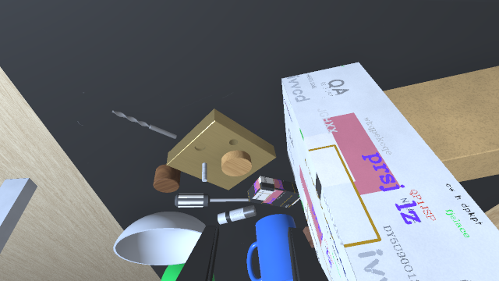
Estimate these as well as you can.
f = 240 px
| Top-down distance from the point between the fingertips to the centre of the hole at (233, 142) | 2.8 inches |
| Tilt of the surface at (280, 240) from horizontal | 88 degrees |
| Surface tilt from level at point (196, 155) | 0 degrees |
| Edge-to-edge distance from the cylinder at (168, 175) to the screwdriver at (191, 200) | 1.4 inches |
